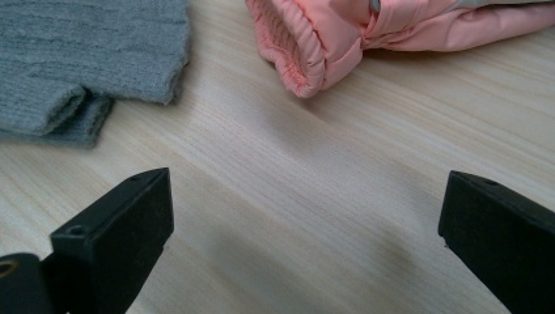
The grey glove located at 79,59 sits 146 mm from the camera.
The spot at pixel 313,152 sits 130 mm from the camera.
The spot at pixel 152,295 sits 104 mm from the camera.
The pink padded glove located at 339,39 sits 106 mm from the camera.
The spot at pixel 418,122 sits 137 mm from the camera.
